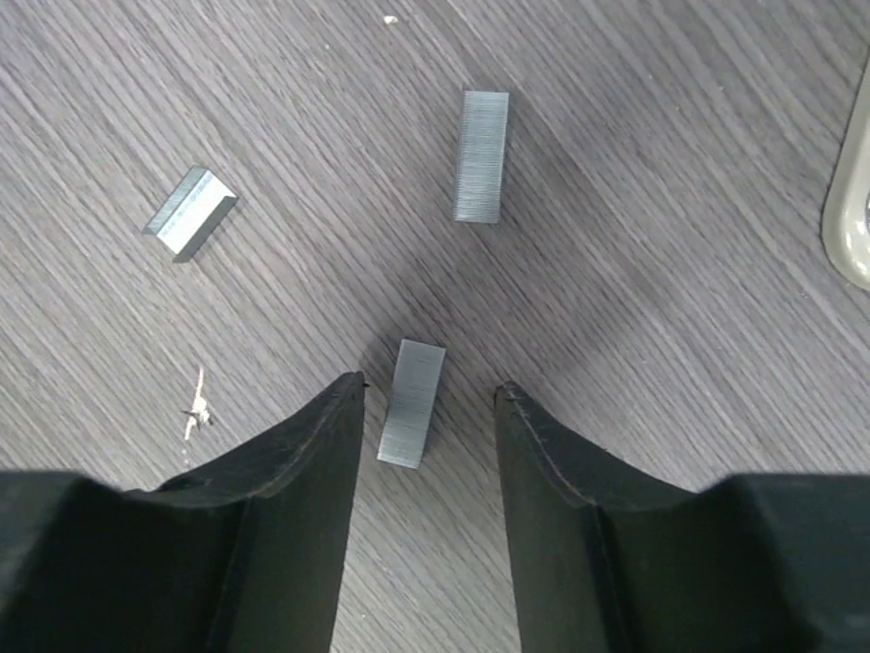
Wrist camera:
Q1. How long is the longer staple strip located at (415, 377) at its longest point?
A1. It's about 37 millimeters long.

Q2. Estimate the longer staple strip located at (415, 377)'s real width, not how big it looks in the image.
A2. 12 millimeters wide.

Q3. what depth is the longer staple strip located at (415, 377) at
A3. Around 152 millimeters.

